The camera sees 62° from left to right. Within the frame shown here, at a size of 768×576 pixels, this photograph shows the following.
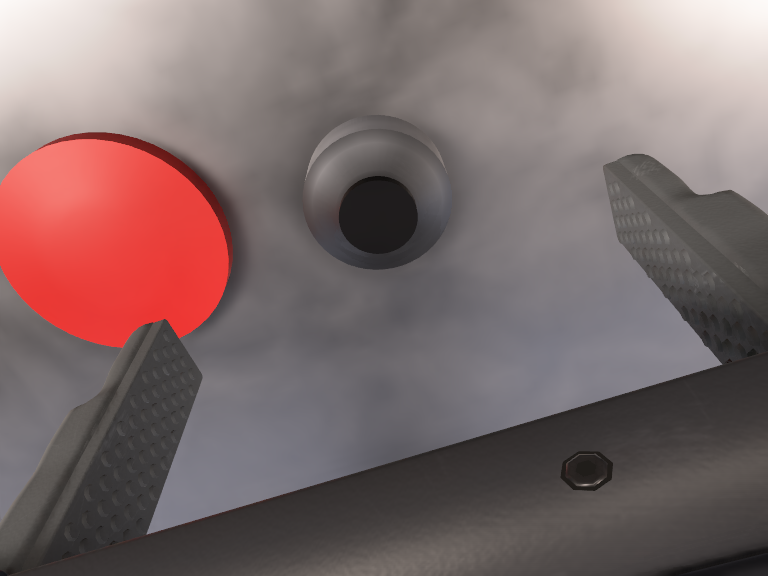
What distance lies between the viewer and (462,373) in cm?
28.1

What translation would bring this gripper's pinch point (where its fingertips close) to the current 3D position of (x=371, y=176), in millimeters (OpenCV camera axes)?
(-5, -34, 50)

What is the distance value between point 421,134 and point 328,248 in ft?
0.17

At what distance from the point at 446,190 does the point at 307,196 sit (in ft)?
0.16

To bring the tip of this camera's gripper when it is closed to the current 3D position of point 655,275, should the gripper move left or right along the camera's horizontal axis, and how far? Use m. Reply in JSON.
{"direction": "right", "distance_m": 0.054}

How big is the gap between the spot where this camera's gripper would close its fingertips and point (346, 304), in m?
0.11

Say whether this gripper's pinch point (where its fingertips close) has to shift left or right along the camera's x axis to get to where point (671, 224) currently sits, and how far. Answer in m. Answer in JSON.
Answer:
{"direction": "right", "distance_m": 0.050}

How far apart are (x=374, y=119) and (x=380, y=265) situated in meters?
0.05

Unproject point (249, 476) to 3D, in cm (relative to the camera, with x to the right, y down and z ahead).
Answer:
(-6.5, 9.1, 30.7)

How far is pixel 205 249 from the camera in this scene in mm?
236

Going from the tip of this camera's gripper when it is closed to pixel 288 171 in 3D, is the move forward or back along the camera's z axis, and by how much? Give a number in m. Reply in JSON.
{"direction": "forward", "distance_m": 0.077}

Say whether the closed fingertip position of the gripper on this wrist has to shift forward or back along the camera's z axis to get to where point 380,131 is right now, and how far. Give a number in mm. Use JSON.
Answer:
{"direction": "forward", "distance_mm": 52}

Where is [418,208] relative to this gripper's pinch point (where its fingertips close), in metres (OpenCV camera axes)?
(0.011, -0.024, 0.058)

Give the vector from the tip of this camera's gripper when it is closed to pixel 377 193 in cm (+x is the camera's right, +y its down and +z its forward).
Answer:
(-0.3, -2.8, 4.9)

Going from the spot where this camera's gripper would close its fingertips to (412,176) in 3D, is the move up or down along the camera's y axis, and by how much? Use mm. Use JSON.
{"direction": "up", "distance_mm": 35}

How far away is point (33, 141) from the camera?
225 millimetres

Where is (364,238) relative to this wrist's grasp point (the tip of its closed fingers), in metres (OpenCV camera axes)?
(-0.007, -0.014, 0.056)

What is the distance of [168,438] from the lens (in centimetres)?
14.1

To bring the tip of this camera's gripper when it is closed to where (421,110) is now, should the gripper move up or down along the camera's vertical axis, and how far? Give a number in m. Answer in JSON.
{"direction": "up", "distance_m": 0.060}

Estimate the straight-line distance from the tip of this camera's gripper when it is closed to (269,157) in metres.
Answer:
0.10
